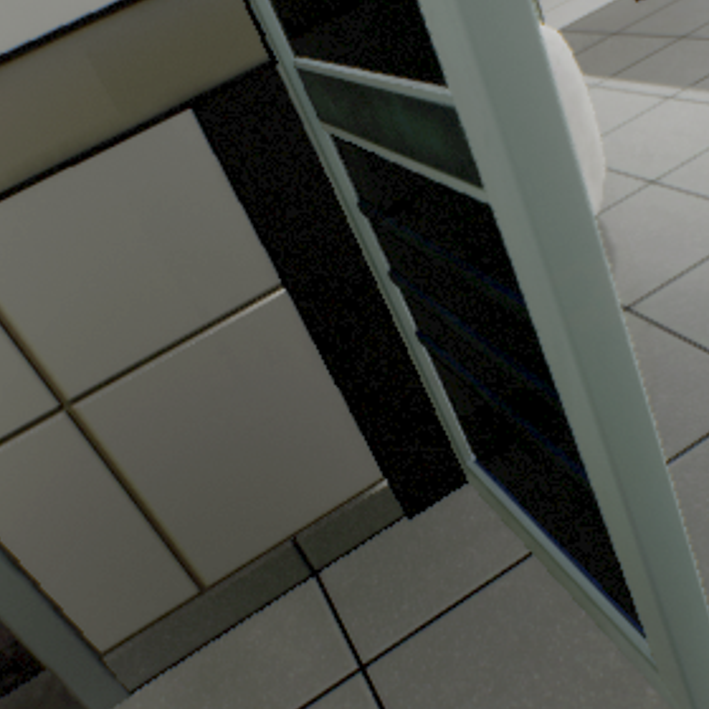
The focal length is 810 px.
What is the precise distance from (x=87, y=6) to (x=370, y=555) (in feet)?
3.80

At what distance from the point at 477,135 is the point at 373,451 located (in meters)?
1.03

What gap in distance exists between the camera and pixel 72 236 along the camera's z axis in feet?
4.41

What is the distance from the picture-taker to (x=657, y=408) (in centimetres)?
172

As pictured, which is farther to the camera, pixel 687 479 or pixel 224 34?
pixel 687 479

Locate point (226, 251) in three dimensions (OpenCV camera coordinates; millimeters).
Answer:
(-221, -184, 1438)

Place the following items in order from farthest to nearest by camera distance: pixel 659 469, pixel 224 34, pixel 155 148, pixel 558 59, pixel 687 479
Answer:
pixel 558 59 → pixel 687 479 → pixel 155 148 → pixel 224 34 → pixel 659 469

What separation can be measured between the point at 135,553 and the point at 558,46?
1.62 metres

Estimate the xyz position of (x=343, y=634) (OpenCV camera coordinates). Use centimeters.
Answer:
(-2, 53, 159)

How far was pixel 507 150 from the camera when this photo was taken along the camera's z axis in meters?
0.70

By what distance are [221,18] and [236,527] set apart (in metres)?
0.96

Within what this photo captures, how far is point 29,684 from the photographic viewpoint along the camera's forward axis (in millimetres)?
1852

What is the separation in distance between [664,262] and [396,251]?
3.59 ft

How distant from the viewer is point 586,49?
3.93 meters

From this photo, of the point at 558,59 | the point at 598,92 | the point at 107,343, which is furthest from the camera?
the point at 598,92

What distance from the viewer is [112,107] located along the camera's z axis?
1.24 meters

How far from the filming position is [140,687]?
1704 mm

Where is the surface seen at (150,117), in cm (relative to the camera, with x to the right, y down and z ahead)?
(-31, -37, 126)

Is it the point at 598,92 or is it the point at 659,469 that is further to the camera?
the point at 598,92

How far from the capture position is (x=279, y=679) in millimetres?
1567

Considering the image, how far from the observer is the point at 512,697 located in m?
1.33

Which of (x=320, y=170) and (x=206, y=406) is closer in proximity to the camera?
(x=320, y=170)

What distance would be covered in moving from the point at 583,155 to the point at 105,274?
1.26 m
